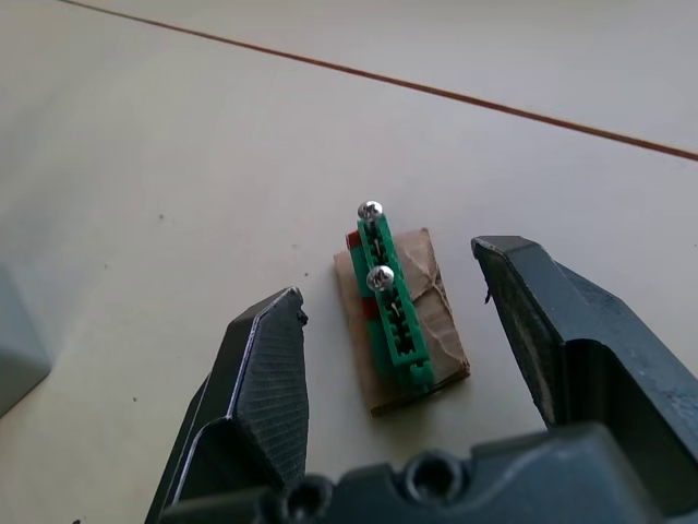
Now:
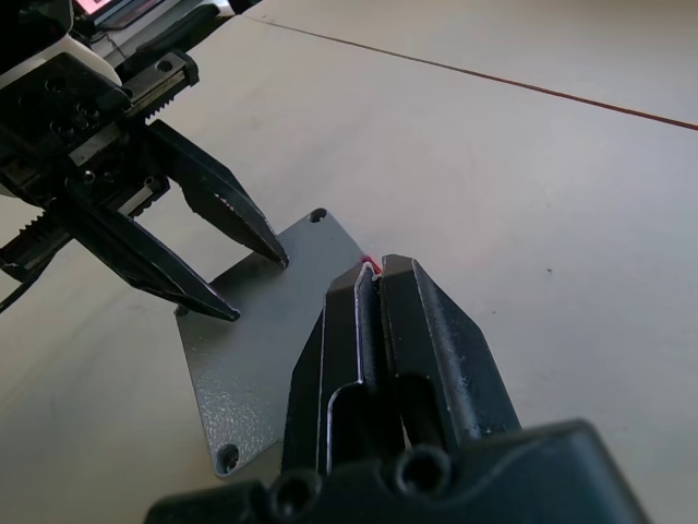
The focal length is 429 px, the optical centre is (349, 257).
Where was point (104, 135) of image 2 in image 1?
out of view
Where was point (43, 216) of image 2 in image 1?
out of view
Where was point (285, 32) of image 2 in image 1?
out of view
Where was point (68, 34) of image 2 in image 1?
out of view
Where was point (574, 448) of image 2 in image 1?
on the gripper
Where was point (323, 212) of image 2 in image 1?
out of view
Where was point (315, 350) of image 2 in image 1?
on the gripper
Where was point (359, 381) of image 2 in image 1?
on the gripper
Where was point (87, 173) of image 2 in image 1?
out of view
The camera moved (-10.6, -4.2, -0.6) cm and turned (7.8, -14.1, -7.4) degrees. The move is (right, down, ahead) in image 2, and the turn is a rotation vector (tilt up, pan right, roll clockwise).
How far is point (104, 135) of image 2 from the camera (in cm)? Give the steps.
Match in image 1: out of view, so can't triangulate
Depth by eye ≈ 14.3 cm
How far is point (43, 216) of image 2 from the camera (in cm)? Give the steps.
Match in image 1: out of view, so can't triangulate
Depth by eye ≈ 15.6 cm
